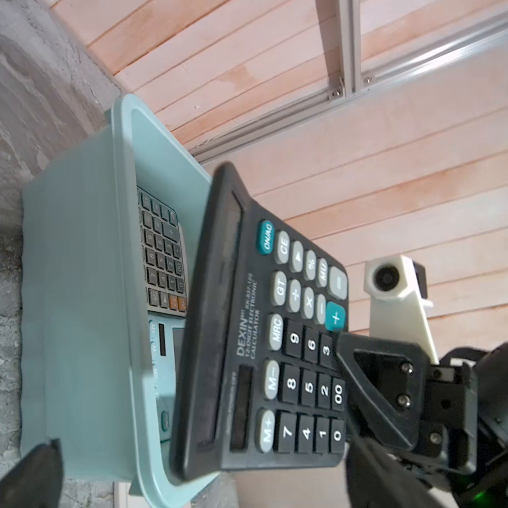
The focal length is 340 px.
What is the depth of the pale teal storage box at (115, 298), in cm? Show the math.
Physical span: about 24.2 cm
Endpoints: (112, 107), (118, 480)
Apparent span = sqrt((118 - 112)^2 + (480 - 107)^2) = 373 px
Distance = focal length * physical span / apparent span = 340 * 24.2 / 373 = 22.1 cm
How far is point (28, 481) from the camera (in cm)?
8.0
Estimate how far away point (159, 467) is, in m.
0.199
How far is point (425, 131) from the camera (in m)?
0.641
